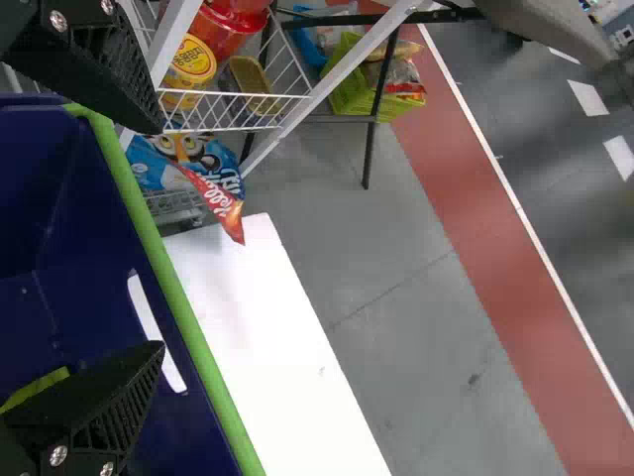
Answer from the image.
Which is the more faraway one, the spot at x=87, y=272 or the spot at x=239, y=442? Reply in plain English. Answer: The spot at x=87, y=272 is the farther one.
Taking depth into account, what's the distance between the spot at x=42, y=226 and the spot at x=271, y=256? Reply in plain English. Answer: Looks like 39.3 cm.
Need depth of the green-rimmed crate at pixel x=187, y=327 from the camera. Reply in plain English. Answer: The depth is 27.6 cm.
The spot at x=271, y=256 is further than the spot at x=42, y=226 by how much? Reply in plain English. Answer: The spot at x=271, y=256 sits 33.1 cm further back.
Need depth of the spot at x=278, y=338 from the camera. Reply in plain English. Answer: Close to 68.9 cm.
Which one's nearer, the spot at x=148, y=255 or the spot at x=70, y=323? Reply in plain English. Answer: The nearer one is the spot at x=148, y=255.
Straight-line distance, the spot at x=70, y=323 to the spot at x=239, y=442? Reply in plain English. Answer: Straight line: 30.4 cm.
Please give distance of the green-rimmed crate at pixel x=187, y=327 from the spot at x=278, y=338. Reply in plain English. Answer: I'd say 43.0 cm.
